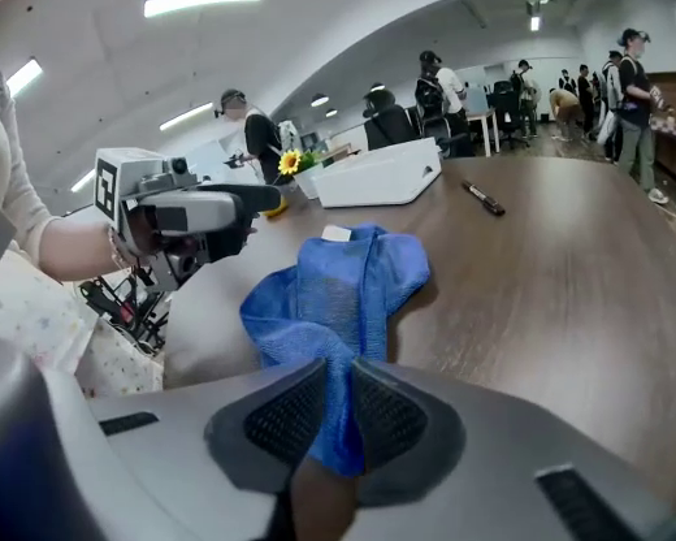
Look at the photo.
Query: What is the depth value of point <398, 397>, in cm? Round it.
Result: Maybe 7 centimeters.
Query: Is the distance from the camera to point <220, 145> greater than the distance to point <255, 249>?
Result: yes
Query: What is the distance between point <427, 389> and point <255, 249>, measured point to point, in cm? Round it.
Result: Somewhere around 47 centimeters.
